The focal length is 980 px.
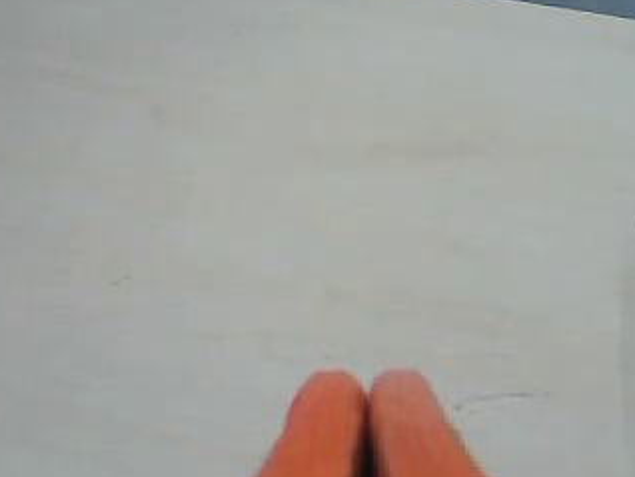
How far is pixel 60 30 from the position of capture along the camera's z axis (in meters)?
0.561

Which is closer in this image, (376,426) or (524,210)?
(376,426)

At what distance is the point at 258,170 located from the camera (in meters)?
0.469

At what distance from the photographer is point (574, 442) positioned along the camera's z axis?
1.157 feet

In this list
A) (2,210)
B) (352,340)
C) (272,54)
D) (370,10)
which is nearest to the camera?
(352,340)

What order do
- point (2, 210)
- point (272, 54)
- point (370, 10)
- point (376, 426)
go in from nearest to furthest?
1. point (376, 426)
2. point (2, 210)
3. point (272, 54)
4. point (370, 10)

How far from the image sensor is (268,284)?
0.405 metres

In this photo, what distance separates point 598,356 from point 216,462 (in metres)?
0.157

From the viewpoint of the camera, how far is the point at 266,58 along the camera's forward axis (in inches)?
21.88

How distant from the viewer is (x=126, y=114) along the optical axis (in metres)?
0.497

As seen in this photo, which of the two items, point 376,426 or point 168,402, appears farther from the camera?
point 168,402

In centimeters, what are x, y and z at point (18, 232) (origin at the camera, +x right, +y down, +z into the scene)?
(-12.5, -0.3, 41.8)

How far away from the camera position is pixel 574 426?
0.359 m

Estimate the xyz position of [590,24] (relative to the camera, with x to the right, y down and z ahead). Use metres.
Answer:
(0.177, -0.138, 0.626)

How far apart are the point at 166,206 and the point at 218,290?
0.198 ft

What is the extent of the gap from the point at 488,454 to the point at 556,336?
0.071m

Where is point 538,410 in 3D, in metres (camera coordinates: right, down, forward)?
(0.081, 0.063, 0.363)

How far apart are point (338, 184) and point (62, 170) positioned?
127 millimetres

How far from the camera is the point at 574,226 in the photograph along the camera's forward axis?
45.4cm

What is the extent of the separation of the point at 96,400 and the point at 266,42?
0.925 ft

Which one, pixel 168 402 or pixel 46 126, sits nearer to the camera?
pixel 168 402

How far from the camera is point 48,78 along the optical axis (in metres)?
0.519

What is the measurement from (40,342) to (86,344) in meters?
0.017
